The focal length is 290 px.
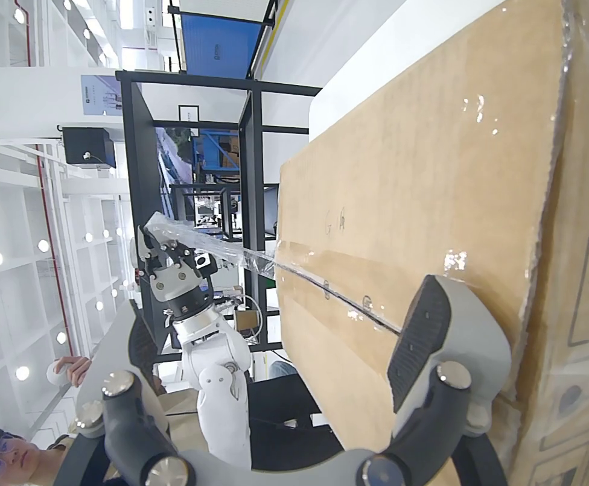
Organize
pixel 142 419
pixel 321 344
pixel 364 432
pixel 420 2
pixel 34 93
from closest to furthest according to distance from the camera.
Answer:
pixel 142 419
pixel 364 432
pixel 321 344
pixel 420 2
pixel 34 93

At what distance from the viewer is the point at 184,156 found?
3.484m

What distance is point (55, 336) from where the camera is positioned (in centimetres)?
418.4

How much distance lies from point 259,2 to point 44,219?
4158 mm

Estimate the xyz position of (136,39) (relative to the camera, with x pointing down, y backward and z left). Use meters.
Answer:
(-3.172, -4.619, 2.484)

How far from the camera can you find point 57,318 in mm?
4238

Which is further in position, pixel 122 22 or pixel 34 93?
pixel 122 22

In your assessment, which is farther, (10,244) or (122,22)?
(122,22)

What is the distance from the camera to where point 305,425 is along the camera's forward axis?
3.085ft

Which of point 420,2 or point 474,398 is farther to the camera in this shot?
point 420,2

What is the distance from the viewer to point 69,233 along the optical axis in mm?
4261

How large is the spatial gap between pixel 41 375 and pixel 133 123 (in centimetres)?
489.1

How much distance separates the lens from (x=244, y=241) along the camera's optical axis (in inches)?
43.29

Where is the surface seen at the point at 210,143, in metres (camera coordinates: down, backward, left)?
(-1.130, -3.501, 0.996)

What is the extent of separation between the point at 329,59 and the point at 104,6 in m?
4.574

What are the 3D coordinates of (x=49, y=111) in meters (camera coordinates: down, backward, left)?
(-1.340, -2.922, 2.496)

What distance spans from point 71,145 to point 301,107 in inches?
96.52

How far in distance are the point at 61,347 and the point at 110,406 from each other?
5.696m

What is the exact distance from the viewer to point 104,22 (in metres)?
4.428

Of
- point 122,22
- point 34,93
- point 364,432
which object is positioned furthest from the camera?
point 122,22

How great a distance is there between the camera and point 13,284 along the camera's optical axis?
359.5 centimetres

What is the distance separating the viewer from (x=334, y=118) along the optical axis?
60.5 centimetres

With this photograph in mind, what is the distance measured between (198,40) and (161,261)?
368.0cm
